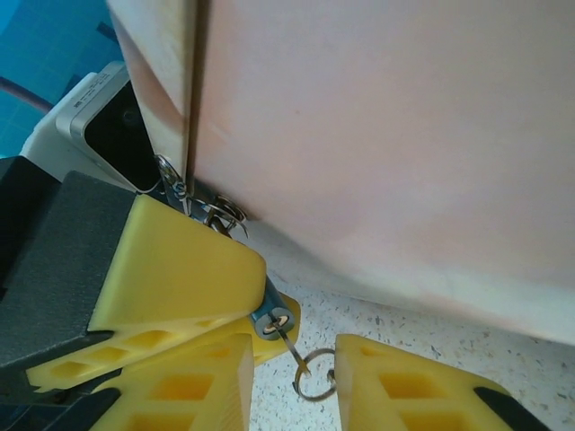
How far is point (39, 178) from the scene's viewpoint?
0.114 metres

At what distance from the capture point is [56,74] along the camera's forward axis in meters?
0.617

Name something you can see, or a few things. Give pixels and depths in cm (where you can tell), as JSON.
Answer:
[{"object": "thin metal key", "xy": [295, 354]}, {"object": "tiny blue padlock", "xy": [271, 308], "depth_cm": 9.2}]

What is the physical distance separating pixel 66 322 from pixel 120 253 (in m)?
0.019

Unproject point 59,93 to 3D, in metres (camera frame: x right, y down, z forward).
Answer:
(-0.410, -0.224, 0.622)

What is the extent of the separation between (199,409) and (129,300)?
0.031 meters

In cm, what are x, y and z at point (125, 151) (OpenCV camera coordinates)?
(-6.8, -2.8, 14.6)

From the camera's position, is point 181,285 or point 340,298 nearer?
point 181,285

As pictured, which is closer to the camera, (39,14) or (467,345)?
(467,345)

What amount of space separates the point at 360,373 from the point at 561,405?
0.098 metres

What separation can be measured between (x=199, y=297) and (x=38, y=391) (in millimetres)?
54

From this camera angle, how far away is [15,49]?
59.0 cm

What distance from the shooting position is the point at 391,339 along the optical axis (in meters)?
0.185

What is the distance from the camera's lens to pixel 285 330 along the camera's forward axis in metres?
0.101

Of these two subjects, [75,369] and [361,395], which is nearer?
[361,395]

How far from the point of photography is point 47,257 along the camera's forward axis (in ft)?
0.293

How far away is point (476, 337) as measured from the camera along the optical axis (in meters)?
0.150

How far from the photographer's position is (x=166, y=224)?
8.7 centimetres
